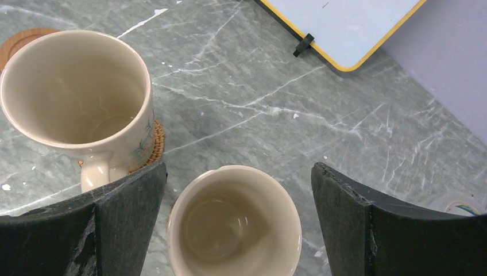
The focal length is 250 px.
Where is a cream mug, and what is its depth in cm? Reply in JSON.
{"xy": [76, 90], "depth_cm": 22.1}
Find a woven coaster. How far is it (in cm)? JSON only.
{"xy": [156, 155], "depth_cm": 30.5}
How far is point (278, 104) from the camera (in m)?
0.381
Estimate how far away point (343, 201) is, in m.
0.099
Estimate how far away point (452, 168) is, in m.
0.433
